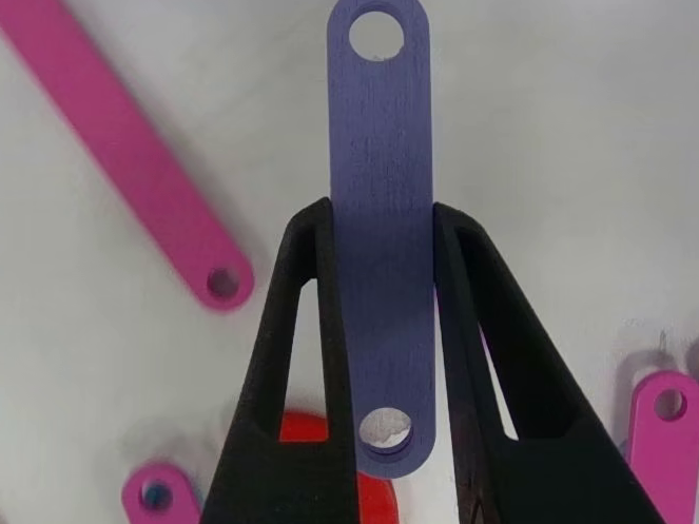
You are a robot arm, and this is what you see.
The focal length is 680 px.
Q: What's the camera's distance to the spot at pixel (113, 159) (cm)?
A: about 18.4 cm
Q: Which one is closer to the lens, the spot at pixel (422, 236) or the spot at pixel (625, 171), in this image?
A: the spot at pixel (422, 236)
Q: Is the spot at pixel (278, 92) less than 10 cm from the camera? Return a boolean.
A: false
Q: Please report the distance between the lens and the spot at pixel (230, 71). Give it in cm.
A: about 19.0 cm
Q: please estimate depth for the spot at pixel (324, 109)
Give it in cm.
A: about 19.2 cm
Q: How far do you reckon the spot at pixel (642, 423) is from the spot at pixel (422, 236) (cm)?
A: about 10.8 cm
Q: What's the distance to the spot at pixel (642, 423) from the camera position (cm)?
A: about 19.2 cm
